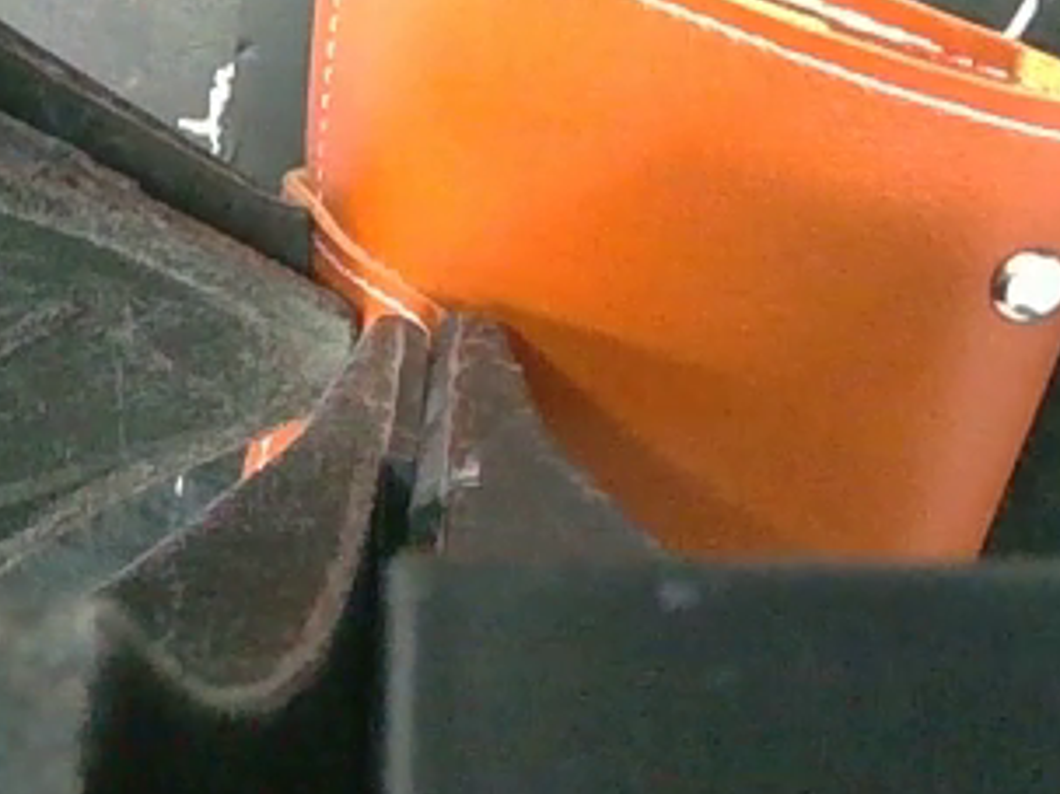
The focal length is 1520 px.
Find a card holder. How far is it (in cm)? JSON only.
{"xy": [669, 148], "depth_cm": 13.4}
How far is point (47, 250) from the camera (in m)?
0.128
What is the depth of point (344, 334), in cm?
15.5
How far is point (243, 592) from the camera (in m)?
0.079
